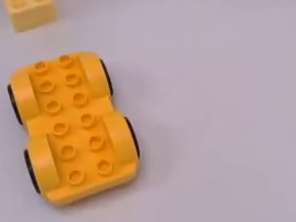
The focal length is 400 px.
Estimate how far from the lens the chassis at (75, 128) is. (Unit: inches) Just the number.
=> 9.2
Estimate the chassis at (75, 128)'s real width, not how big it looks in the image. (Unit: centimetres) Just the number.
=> 5.4
